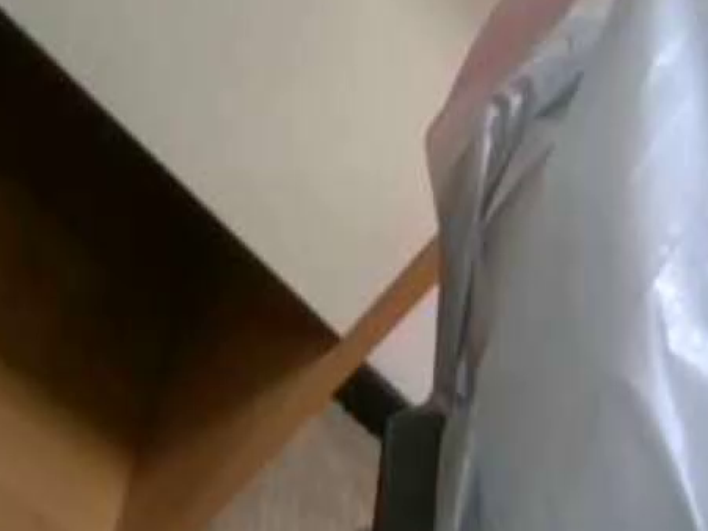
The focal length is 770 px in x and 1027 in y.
Q: depth check: the surface at (349, 260) vs the surface at (286, 365), which is farther
a) the surface at (349, 260)
b) the surface at (286, 365)
A: b)
Q: depth check: the surface at (55, 280) vs the surface at (350, 462), which is farther
a) the surface at (350, 462)
b) the surface at (55, 280)
A: a)
Q: depth check: the surface at (74, 170) vs the surface at (88, 51), which is farther
a) the surface at (74, 170)
b) the surface at (88, 51)
A: a)
